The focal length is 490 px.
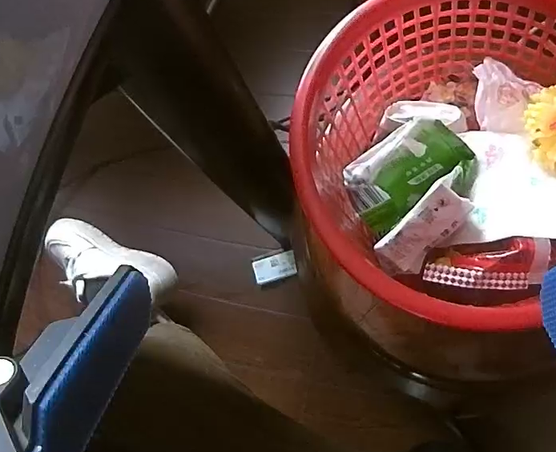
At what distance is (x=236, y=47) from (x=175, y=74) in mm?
676

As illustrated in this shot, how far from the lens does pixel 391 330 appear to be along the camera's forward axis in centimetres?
38.9

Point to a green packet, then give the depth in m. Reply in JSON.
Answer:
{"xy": [414, 171], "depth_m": 0.296}

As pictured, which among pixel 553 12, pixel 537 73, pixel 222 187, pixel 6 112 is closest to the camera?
pixel 6 112

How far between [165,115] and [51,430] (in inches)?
13.63

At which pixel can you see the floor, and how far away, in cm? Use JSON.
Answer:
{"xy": [219, 230], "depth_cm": 87.5}

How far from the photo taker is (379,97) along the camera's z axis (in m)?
0.327

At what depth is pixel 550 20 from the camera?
25.1 cm

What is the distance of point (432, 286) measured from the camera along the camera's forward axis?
0.267 m

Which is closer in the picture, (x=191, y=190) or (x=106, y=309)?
(x=106, y=309)

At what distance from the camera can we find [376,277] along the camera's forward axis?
224 millimetres

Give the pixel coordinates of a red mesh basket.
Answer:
(394,43)

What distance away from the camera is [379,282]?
0.732ft

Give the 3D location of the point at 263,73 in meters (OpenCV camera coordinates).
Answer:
(-0.031, -0.299, 0.942)

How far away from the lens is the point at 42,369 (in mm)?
77

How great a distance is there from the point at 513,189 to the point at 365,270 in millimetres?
111

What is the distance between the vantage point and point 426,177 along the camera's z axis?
29.5 centimetres

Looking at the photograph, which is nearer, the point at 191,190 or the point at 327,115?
the point at 327,115

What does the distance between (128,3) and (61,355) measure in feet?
0.776

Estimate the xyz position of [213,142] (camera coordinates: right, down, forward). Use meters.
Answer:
(-0.060, -0.075, 0.446)
